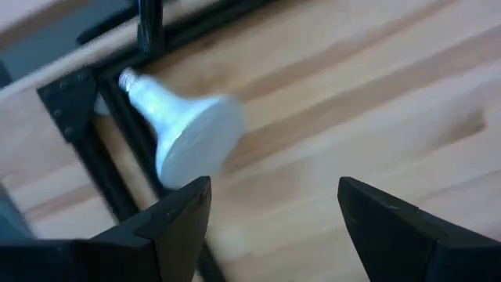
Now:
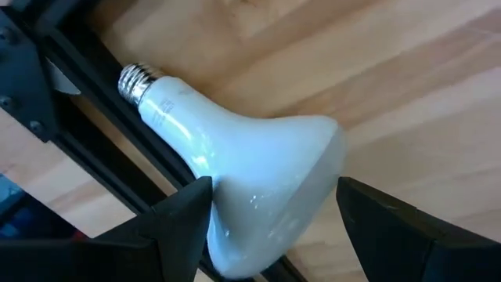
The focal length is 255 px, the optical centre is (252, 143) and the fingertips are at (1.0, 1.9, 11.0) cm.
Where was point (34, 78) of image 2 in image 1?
[85, 101]
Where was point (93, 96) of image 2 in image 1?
[117, 116]
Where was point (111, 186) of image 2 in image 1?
[101, 190]
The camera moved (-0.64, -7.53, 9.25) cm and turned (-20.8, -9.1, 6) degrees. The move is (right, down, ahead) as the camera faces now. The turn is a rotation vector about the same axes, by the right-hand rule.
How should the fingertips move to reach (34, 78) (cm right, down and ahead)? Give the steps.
Same point in image 1: (85, 101)
Lens distortion: small
Without the rotation = (85, 101) rotated by (20.8, 9.1, -6) degrees = (114, 22)
Shift in x = 114 − 34 = 80 px
Pixels from centre = 114 − 252 = -138 px
Depth = (focal length × move right − pixels from centre × move ahead) ÷ shift = (255 × (-0.64) − (-138) × 9.25) ÷ 80 = (-163.2 − (-1276.5)) ÷ 80 = 1113.3 ÷ 80 = 13.9 cm
Right of the camera ≈ -12.1 cm
Down from the camera ≈ -3.6 cm
Offset = (right, down, depth) − fingertips = (-12.1, -3.6, 13.9) − (1.0, 1.9, 11.0) = (-13.1, -5.5, 2.9) cm
Between the fingers? no
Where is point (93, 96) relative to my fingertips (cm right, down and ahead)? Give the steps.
Same point in image 1: (117, 116)
Lens distortion: small
Without the rotation = (117, 116) rotated by (20.8, 9.1, -6) degrees = (148, 33)
Shift in y = 33 − 96 = -63 px
Pixels from centre = 33 − 143 = -110 px
Depth = (focal length × move down − pixels from centre × move ahead) ÷ shift = (255 × (-7.53) − (-110) × 9.25) ÷ (-63) = (-1920.15 − (-1017.5)) ÷ (-63) = -902.65 ÷ (-63) = 14.3 cm
Right of the camera ≈ -9.1 cm
Down from the camera ≈ -2.7 cm
Offset = (right, down, depth) − fingertips = (-9.1, -2.7, 14.3) − (1.0, 1.9, 11.0) = (-10.1, -4.6, 3.3) cm
Between the fingers? no
